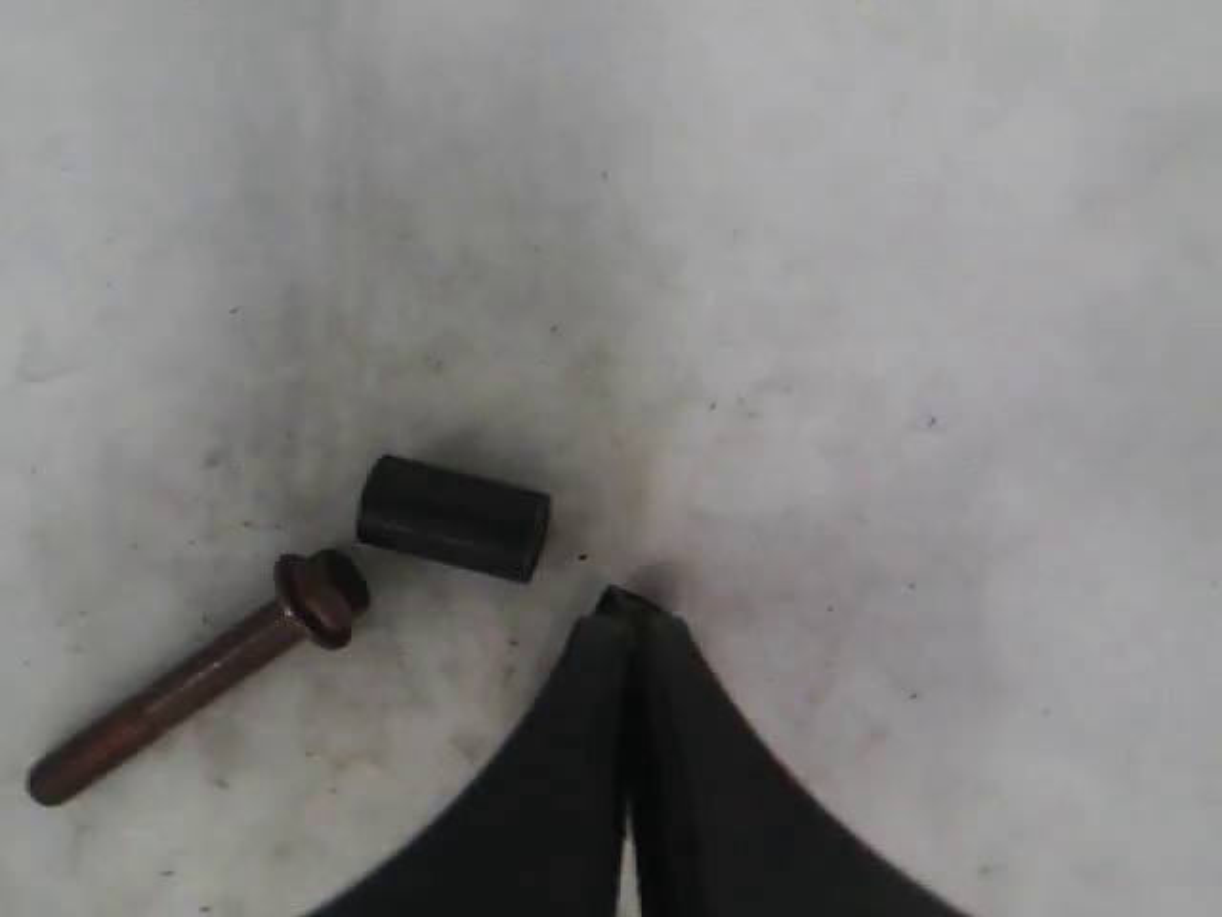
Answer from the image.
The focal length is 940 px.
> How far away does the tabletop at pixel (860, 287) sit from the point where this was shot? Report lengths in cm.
The camera sees the tabletop at pixel (860, 287) at a depth of 19.6 cm.
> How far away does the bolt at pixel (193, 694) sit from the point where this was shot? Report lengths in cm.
The camera sees the bolt at pixel (193, 694) at a depth of 18.0 cm.
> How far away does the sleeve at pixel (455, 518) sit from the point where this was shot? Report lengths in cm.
The camera sees the sleeve at pixel (455, 518) at a depth of 17.8 cm.
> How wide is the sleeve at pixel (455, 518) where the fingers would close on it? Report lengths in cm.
To grasp the sleeve at pixel (455, 518), the gripper must open about 1.7 cm.
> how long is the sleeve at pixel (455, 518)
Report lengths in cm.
Tip to tip, the sleeve at pixel (455, 518) measures about 3.6 cm.
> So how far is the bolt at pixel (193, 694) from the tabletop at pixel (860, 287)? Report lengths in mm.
The distance of the bolt at pixel (193, 694) from the tabletop at pixel (860, 287) is about 154 mm.
